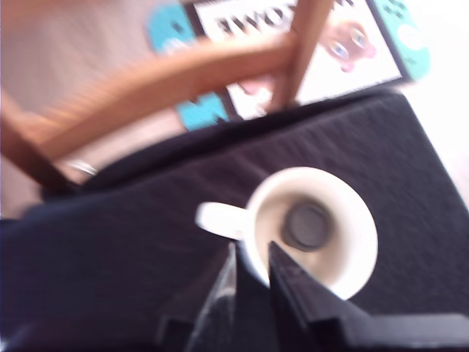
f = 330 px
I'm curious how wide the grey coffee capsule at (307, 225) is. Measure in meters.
0.034 m
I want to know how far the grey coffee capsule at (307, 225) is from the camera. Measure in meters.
0.236 m
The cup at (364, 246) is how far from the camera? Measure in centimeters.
21.0 cm
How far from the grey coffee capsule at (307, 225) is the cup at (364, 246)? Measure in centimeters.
4.1 cm
